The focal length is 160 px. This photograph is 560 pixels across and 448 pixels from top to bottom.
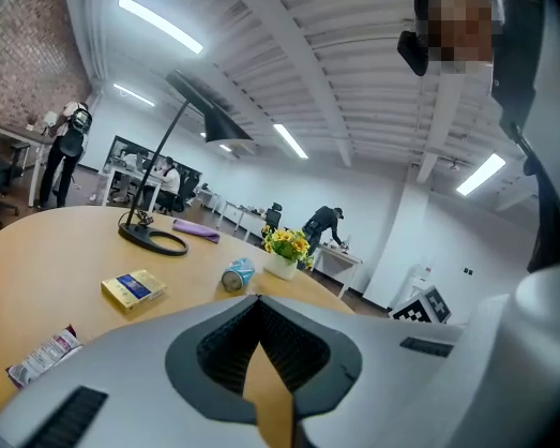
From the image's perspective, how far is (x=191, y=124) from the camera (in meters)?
4.34

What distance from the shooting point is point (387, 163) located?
3.26m

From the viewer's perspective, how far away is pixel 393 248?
291.9cm

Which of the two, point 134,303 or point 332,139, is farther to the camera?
point 332,139

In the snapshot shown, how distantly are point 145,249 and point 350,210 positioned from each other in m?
3.84

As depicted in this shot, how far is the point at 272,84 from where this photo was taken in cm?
221.8

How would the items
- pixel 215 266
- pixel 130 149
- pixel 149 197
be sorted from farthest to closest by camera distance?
pixel 130 149 → pixel 149 197 → pixel 215 266

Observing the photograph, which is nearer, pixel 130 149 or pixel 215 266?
pixel 215 266

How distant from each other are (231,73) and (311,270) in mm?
4438

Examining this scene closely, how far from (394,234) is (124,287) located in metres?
3.73

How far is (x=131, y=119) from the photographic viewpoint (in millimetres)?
3143

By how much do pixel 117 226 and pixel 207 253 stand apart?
1.055ft

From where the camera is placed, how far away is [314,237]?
2.92 meters

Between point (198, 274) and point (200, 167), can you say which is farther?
point (200, 167)

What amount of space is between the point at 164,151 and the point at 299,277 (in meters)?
5.70

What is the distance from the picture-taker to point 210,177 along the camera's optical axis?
18.377 ft

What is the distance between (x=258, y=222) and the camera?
506.4cm

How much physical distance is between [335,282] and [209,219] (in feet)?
13.04

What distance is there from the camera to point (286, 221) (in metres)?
4.50

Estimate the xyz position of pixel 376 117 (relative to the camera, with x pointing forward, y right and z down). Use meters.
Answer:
(2.133, 1.578, -1.658)

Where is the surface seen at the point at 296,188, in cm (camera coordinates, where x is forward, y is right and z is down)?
(449.6, 45.7, -99.9)

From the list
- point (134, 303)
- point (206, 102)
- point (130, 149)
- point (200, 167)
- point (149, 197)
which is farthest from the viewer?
point (200, 167)

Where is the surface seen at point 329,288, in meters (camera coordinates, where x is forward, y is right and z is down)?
(3.044, 0.959, 1.253)
